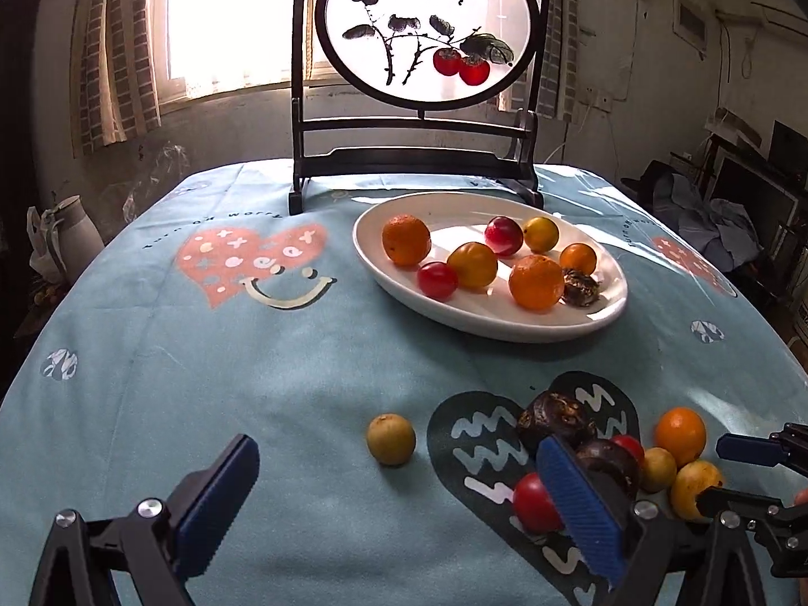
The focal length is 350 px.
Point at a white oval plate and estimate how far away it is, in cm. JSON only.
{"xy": [488, 324], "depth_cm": 20.6}
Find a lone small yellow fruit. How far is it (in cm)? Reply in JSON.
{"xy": [390, 438], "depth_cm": 16.4}
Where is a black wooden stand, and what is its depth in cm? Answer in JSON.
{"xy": [414, 166], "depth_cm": 46.3}
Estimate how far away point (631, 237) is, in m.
0.402
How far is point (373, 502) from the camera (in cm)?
15.6
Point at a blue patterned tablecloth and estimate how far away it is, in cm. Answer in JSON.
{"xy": [228, 375], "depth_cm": 20.3}
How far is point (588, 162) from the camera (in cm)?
104.2
